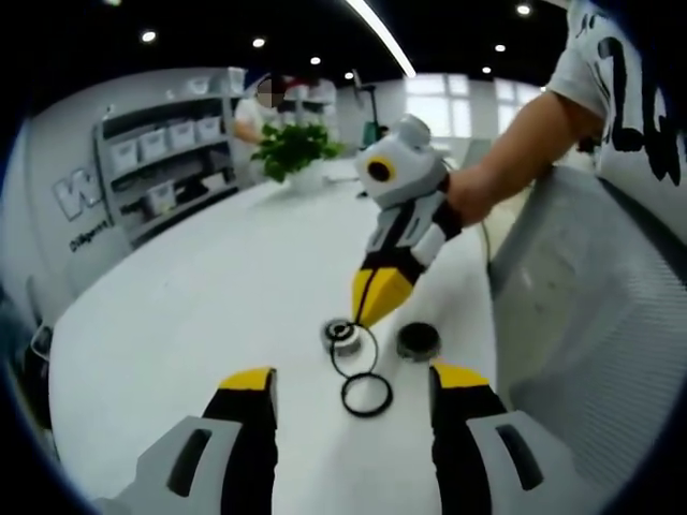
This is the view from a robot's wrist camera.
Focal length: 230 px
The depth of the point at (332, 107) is 3657 mm.
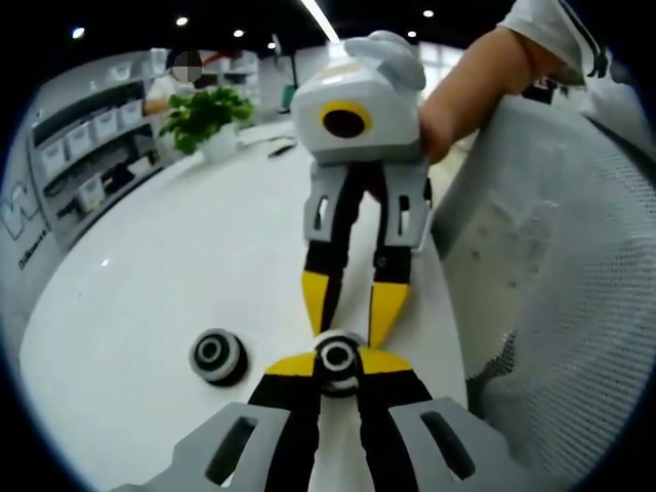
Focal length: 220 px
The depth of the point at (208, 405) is 105 mm.
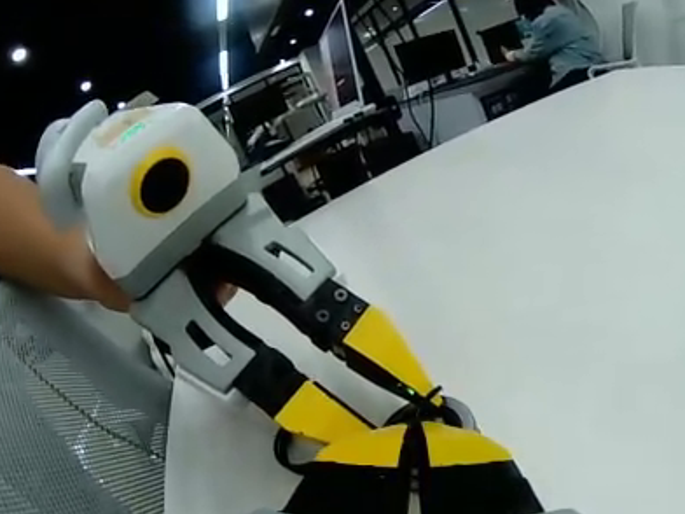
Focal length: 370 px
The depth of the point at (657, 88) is 436 mm.
